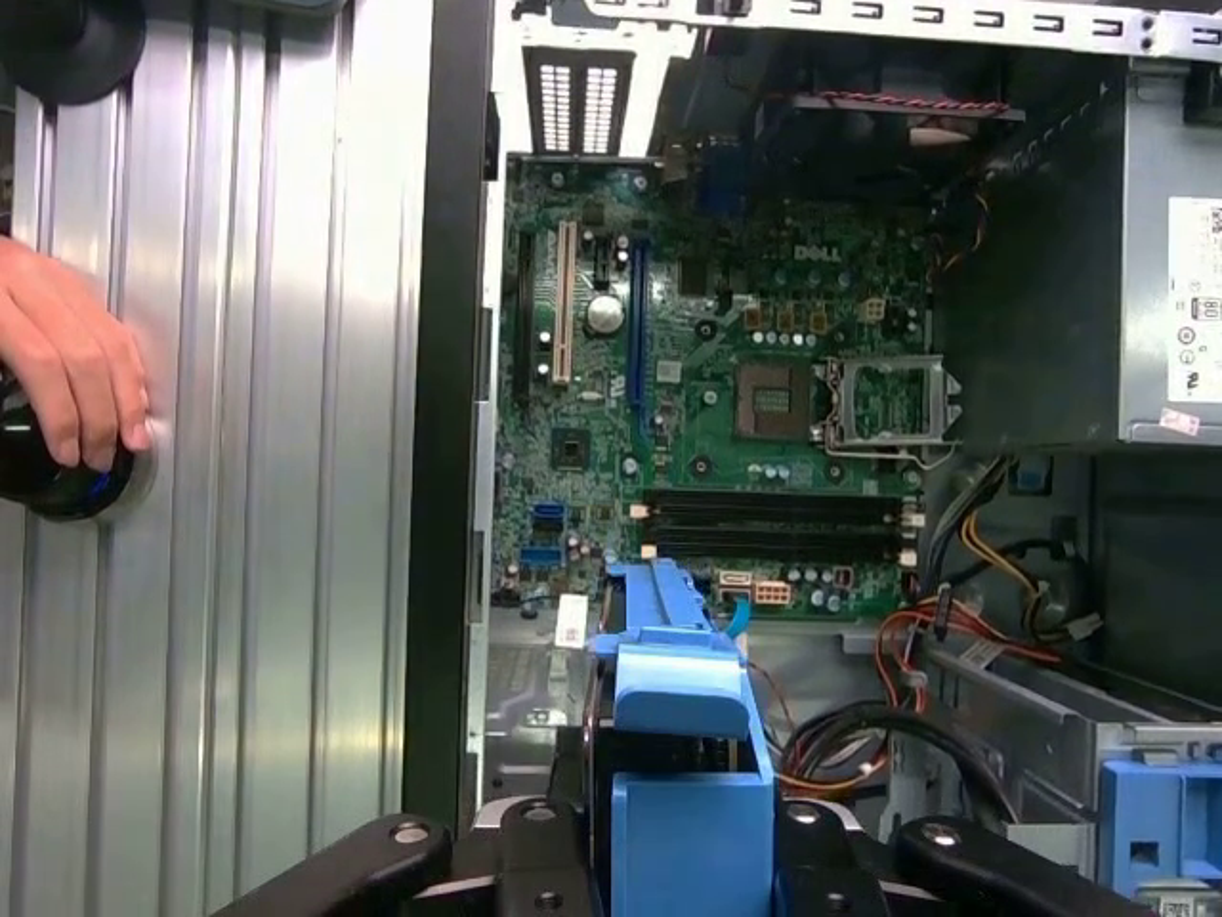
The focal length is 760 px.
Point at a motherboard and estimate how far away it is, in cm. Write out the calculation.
Location: (722, 396)
Edges: (712, 601), (729, 217)
Size in pixels = √((729 − 712)² + (601 − 217)²) = 384 px
True size ≈ 21.4 cm
Depth = focal length × true size ÷ size in pixels = 760 × 21.4 ÷ 384 = 42.4 cm
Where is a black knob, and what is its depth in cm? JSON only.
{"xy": [69, 52], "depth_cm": 40.8}
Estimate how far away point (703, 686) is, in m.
0.11
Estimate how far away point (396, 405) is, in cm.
42.3
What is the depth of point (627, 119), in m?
0.37
